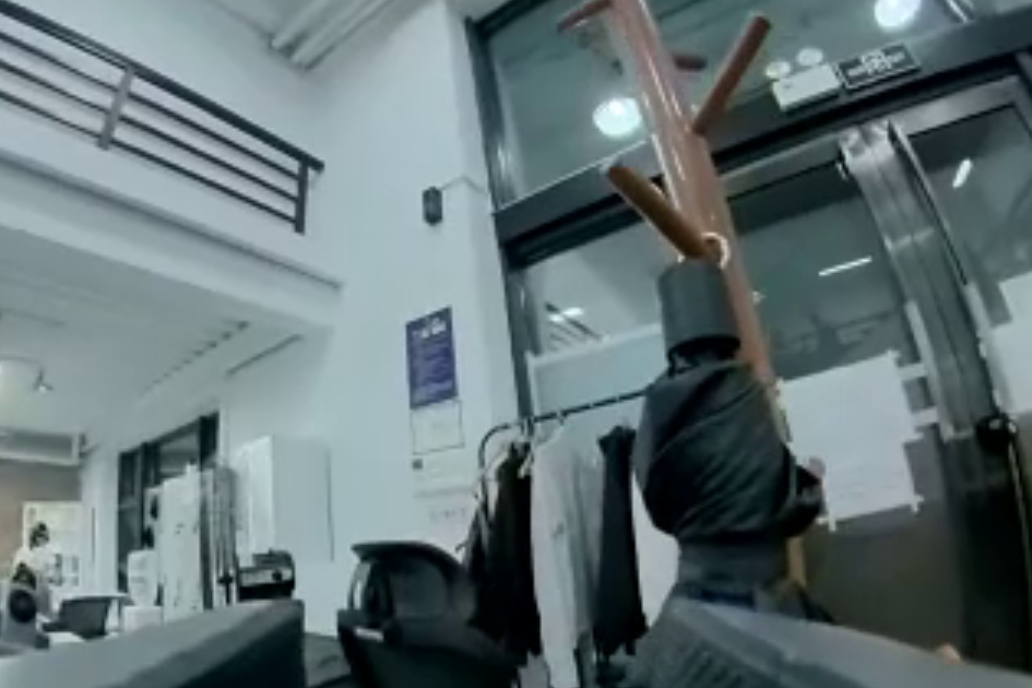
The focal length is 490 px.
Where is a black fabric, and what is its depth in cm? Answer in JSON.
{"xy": [620, 614], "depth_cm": 123.2}
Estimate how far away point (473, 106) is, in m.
2.640
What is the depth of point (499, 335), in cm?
222.6
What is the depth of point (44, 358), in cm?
311.6
